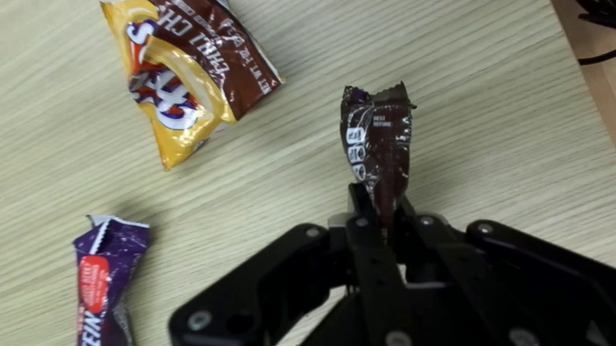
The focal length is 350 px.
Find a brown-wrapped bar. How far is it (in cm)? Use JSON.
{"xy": [384, 143], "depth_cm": 13.7}
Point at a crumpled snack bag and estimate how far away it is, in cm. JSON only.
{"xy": [192, 72], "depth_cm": 20.8}
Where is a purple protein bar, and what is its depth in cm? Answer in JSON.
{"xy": [108, 278], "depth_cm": 23.8}
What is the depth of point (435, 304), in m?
0.092
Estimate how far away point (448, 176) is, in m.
0.233
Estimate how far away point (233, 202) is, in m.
0.249
